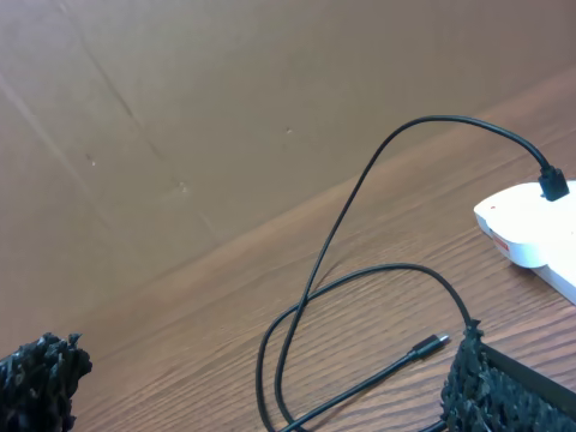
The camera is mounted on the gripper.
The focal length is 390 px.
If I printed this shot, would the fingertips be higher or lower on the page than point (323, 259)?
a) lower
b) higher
a
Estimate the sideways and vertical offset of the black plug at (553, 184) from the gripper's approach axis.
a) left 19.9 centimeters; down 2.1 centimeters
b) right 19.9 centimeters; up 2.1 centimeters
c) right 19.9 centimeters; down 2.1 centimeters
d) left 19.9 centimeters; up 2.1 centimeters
c
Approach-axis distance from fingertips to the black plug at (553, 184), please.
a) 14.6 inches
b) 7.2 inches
b
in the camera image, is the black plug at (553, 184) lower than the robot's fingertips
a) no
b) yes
a
